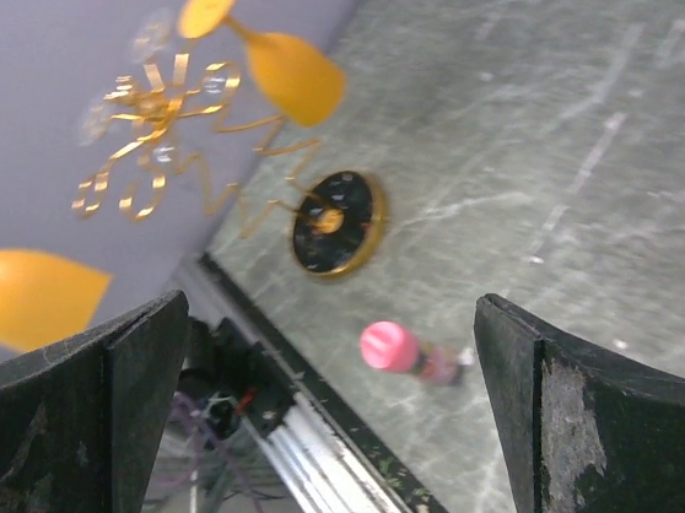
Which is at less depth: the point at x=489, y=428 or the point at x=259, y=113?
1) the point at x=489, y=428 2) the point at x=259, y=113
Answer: 1
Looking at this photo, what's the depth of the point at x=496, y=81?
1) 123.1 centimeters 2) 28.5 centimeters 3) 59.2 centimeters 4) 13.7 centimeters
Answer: 3
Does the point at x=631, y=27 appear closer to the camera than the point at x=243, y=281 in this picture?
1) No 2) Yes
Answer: 2
